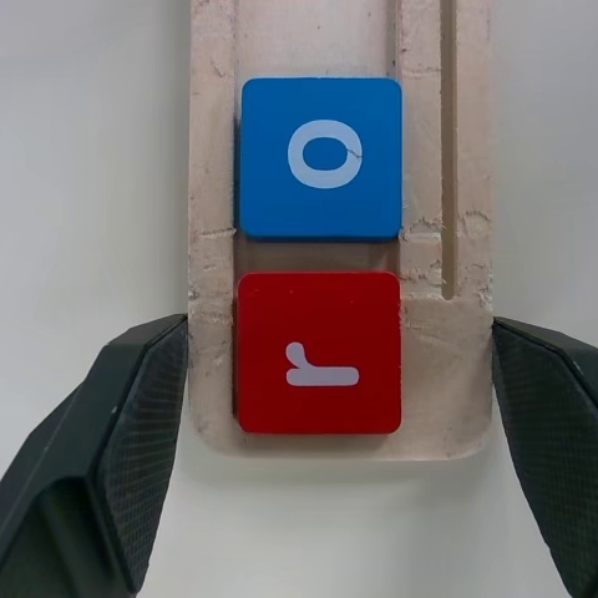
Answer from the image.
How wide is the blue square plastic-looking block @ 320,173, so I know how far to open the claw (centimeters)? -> 3.2 cm
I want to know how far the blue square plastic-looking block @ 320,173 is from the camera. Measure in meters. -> 0.096 m
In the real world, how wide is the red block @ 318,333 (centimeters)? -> 3.1 cm
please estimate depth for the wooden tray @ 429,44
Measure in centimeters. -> 9.9 cm
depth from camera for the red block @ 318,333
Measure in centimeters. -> 9.4 cm
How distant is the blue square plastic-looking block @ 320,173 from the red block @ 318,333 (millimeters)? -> 31 mm
